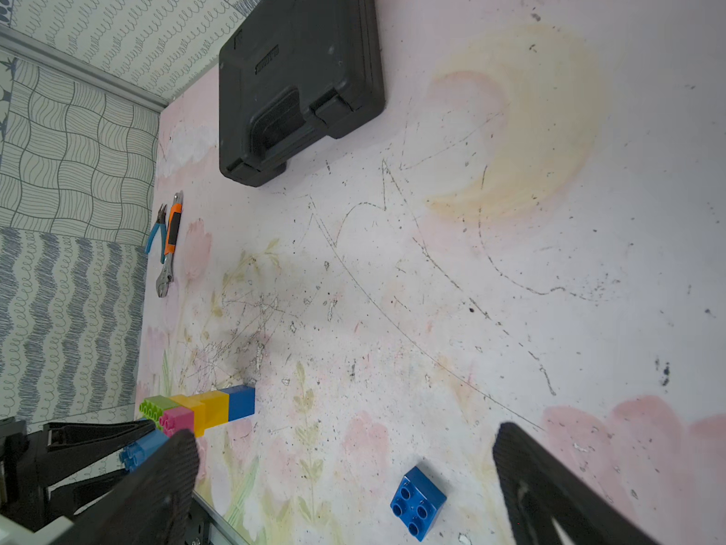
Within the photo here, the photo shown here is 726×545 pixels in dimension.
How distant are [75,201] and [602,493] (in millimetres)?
917

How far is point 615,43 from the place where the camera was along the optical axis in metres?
0.214

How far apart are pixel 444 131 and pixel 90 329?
2.634ft

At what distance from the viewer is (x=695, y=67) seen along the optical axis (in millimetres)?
192

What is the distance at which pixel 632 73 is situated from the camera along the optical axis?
20.8 cm

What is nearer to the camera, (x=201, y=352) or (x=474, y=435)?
(x=474, y=435)

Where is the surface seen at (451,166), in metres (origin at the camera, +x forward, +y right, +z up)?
(0.275, 0.076, 0.086)

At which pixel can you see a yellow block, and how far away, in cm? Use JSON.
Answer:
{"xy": [201, 408], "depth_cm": 34.2}

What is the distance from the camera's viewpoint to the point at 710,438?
0.180 metres

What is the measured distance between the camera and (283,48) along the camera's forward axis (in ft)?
1.077

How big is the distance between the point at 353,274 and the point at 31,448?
282mm

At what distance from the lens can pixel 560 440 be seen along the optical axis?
0.217 metres

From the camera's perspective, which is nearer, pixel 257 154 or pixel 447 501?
pixel 447 501

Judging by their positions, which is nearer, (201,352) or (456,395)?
(456,395)

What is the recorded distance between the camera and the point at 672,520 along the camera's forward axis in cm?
18.6

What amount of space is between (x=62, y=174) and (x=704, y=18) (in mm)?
932

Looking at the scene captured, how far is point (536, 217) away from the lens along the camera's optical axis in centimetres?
23.4

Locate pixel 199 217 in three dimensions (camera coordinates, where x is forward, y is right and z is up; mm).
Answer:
(560, -307, 96)
